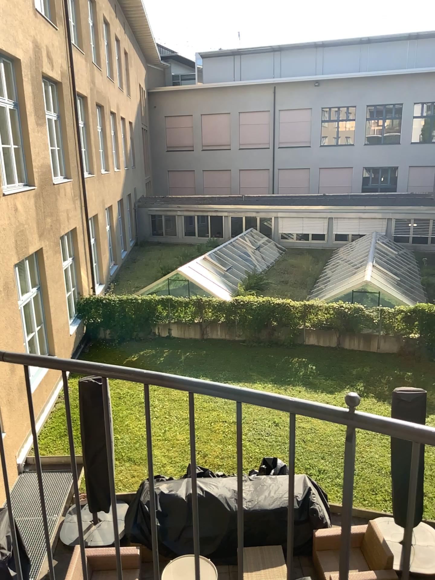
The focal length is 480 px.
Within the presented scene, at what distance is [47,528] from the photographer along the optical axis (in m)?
1.44

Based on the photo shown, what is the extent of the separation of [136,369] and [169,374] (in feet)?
0.39

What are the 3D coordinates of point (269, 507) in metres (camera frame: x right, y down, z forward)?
(0.12, 0.53, 1.16)

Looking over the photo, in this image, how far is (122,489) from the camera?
4.43ft

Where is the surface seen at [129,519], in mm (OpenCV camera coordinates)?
(-246, 634, 1326)

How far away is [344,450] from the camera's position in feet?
3.35

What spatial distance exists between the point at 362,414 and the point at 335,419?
64 mm

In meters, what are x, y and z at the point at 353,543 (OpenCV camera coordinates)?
(0.30, 0.56, 1.06)

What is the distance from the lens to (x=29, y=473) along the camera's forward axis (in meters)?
1.48

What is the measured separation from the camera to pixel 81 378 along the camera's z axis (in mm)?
1293

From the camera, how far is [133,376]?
1222 mm

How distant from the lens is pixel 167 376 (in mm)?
1178

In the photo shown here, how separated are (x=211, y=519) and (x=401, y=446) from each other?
1.79 feet

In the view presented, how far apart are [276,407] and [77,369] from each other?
55 centimetres

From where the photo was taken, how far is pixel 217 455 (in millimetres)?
1218

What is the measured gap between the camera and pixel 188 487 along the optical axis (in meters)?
1.25
